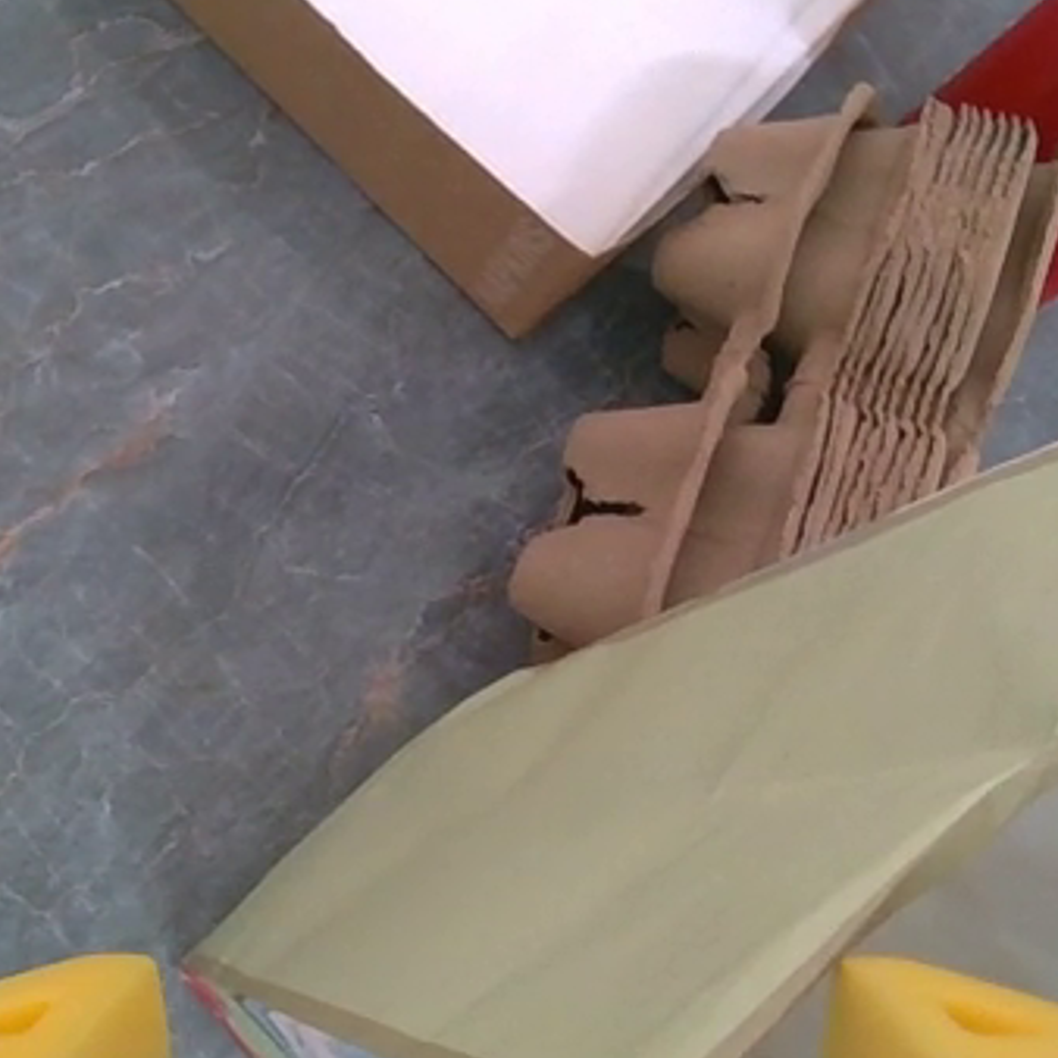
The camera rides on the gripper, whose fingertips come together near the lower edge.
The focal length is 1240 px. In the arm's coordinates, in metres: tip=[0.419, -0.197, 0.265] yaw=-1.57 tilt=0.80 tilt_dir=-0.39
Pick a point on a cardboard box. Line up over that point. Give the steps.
Cardboard box: pixel (486, 239)
Where the gripper would land: (155, 935)
Offset right in the image ~ 0.080 m
Offset up in the image ~ 0.197 m
Image right, in the arm's axes = (cos(yaw), sin(yaw)) = (cos(-1.57), sin(-1.57)) = (0.001, -1.000)
Image up, in the arm's axes = (-sin(yaw), cos(yaw)) = (1.000, 0.001)
Move = offset right * image right + offset up * image up = 0.080 * (0.001, -1.000) + 0.197 * (1.000, 0.001) = (0.197, -0.080) m
Target = tip + move = (0.419, -0.197) + (0.197, -0.080) = (0.616, -0.277) m
Length of the move = sqrt(0.197**2 + (-0.080)**2) = 0.213 m
Lined up already (within 0.02 m)? 0.213 >= 0.02, so no
